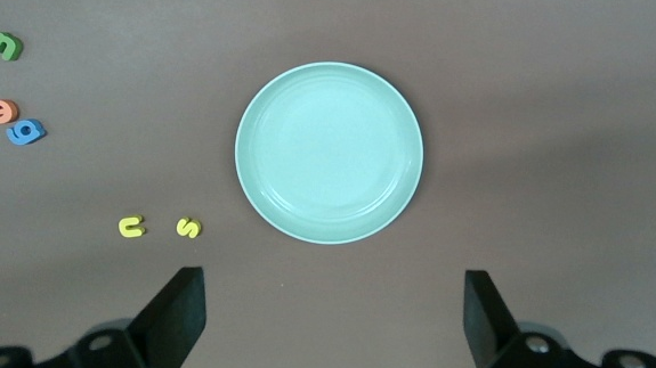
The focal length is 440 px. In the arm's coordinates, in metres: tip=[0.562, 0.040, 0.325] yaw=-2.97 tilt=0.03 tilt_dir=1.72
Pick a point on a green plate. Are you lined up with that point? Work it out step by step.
Green plate: pixel (328, 152)
Going straight down, the gripper lands at: (355, 130)
Gap right in the picture ≈ -0.030 m
Gap up in the picture ≈ -0.023 m
Picture right, in the arm's axes = (cos(yaw), sin(yaw)) = (cos(-2.97), sin(-2.97)) = (-0.985, -0.171)
Picture up, in the arm's axes = (-sin(yaw), cos(yaw)) = (0.171, -0.985)
Move = gap right × picture right + gap up × picture up = -0.030 × (-0.985, -0.171) + (-0.023) × (0.171, -0.985) = (0.026, 0.028) m
New position = tip + move = (0.562, 0.040) + (0.026, 0.028) = (0.588, 0.068) m
Distance to move = √(0.026² + 0.028²) = 0.038 m
Lined up (within 0.02 m)? 0.038 ≥ 0.02, so no
